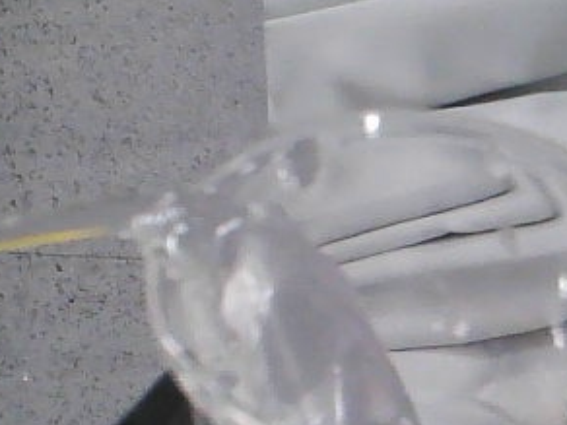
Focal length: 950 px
Compute the depth of the spot at pixel (309,383) in camera coordinates. Answer in inches.
4.1 inches
Compute the depth of the spot at pixel (160,361) in camera coordinates. Answer in inches.
19.5 inches
Compute the depth of the spot at pixel (214,303) in camera coordinates. Answer in inches.
4.3 inches
Compute the depth of the spot at pixel (321,377) in camera coordinates. Answer in inches.
4.2 inches
Compute the depth of the spot at pixel (138,35) in camera coordinates. Answer in inches.
19.8 inches
Compute the depth of the spot at pixel (197,171) in camera coordinates. Answer in inches.
21.4 inches
